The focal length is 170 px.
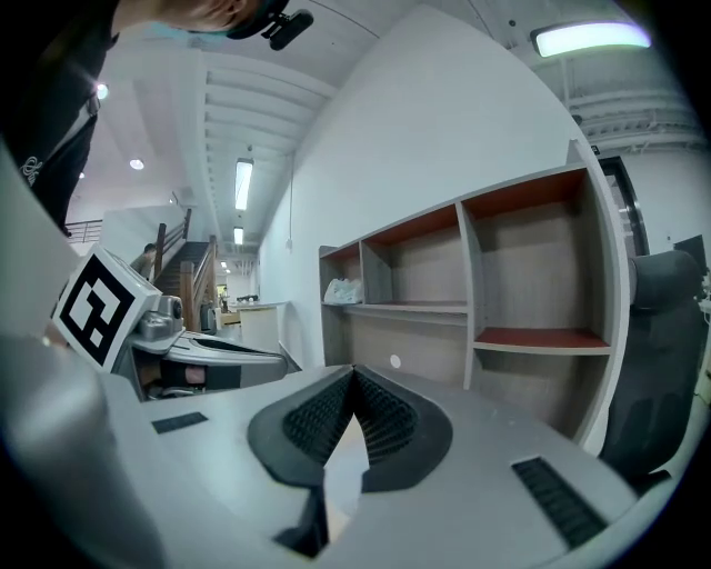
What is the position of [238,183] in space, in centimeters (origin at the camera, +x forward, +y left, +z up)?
(171.9, 149.8, 129.9)

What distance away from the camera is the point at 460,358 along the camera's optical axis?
391 mm

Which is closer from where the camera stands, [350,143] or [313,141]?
[350,143]

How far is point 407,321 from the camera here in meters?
0.543

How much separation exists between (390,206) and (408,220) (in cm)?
25.9

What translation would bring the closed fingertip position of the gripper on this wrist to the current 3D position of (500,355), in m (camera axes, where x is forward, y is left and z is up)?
(0.197, -0.354, -0.115)

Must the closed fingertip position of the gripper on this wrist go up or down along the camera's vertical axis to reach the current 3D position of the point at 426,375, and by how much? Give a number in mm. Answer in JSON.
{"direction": "down", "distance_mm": 240}

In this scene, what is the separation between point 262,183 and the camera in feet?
7.490

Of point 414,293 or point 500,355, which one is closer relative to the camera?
point 500,355

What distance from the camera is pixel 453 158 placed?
381mm

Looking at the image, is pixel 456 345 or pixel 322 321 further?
pixel 322 321

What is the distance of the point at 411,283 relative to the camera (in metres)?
0.530

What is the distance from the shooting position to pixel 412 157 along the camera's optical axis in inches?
19.50

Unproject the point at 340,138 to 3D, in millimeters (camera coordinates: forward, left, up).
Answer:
(887, 88, 954)

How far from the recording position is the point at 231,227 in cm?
355.1

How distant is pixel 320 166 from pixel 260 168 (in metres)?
1.544

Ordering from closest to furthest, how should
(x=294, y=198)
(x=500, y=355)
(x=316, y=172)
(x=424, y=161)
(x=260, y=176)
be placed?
(x=500, y=355) → (x=424, y=161) → (x=316, y=172) → (x=294, y=198) → (x=260, y=176)

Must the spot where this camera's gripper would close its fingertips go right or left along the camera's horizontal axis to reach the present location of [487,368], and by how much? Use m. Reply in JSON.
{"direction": "right", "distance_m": 0.336}

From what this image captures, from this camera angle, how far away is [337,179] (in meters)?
0.916

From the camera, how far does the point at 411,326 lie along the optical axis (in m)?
0.529

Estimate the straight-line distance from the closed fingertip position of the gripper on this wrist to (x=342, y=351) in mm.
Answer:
754

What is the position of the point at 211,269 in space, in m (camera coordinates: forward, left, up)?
(3.184, 3.300, 0.341)

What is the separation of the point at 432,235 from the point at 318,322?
92.7 cm

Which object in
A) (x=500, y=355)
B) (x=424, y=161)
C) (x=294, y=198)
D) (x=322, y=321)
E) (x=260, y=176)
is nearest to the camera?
(x=500, y=355)

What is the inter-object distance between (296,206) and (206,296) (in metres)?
3.270

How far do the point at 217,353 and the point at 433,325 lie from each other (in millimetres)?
503

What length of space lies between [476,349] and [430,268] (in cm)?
26.9
